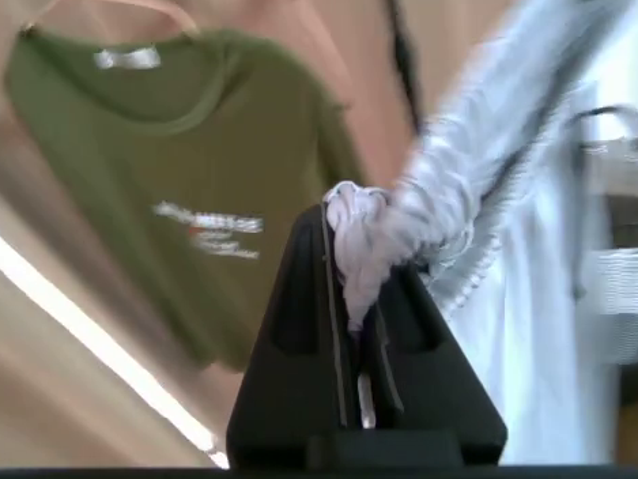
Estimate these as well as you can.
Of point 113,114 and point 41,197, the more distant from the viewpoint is point 41,197.
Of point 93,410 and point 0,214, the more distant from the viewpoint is point 93,410.
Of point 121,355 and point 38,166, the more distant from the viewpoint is point 121,355.
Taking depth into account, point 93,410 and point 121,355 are 13.2 cm apart.
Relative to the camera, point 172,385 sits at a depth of 78.7 cm.
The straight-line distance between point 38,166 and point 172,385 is 43.5 cm.
